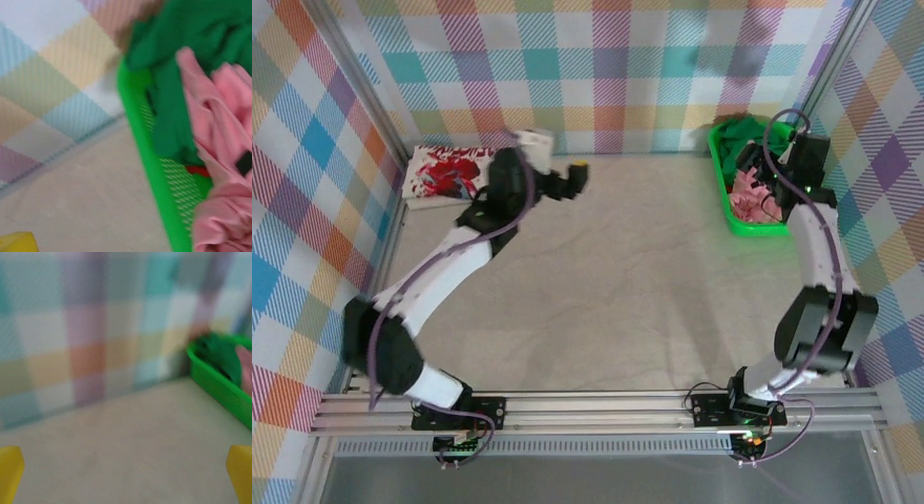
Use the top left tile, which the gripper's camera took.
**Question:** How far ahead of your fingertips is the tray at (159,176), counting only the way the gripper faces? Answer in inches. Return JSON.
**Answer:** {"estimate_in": 6.5}

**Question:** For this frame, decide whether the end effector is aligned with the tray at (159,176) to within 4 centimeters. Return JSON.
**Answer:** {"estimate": false}

